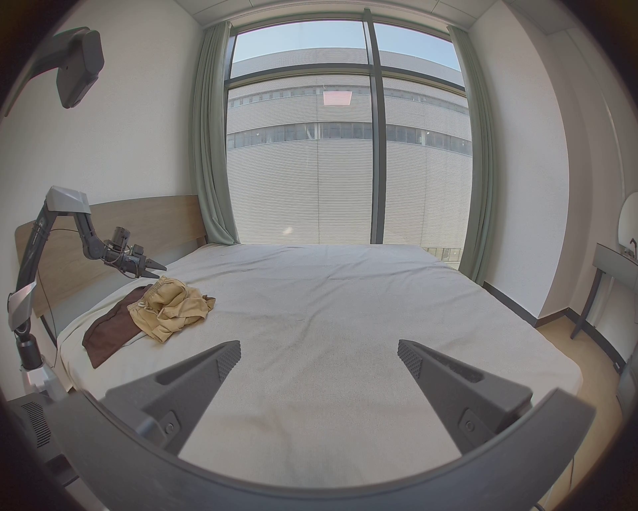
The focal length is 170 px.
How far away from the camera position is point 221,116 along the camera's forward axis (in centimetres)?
112.7

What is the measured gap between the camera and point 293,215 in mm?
1532

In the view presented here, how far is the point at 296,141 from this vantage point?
4.394 ft

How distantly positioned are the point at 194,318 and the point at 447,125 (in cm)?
223.4

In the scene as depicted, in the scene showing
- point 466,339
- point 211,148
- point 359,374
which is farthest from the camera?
point 211,148

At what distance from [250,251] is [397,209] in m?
1.262

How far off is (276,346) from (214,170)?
149.6cm

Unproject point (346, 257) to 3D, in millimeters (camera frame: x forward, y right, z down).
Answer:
(1106, 183, 13)

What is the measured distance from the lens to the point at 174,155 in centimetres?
105.0

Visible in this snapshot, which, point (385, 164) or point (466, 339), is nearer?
point (466, 339)

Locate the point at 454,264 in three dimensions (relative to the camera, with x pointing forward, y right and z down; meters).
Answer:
(1.472, 1.384, 0.092)

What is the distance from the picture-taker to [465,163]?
3.879 ft

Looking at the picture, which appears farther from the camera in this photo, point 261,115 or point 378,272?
point 261,115

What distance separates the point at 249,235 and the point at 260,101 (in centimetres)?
128.9

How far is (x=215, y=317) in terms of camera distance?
52.0 centimetres

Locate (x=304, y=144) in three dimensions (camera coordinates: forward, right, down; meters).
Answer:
(1.350, -0.116, -0.970)

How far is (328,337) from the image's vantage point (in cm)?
45.4

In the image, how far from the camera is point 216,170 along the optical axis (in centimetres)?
125.2

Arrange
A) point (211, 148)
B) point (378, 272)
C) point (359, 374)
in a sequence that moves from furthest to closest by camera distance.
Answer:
point (211, 148), point (378, 272), point (359, 374)

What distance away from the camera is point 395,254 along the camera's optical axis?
1.162 m

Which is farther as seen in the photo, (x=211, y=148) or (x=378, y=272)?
(x=211, y=148)

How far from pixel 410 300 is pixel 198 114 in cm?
206.7

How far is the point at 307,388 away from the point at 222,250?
126.1 centimetres
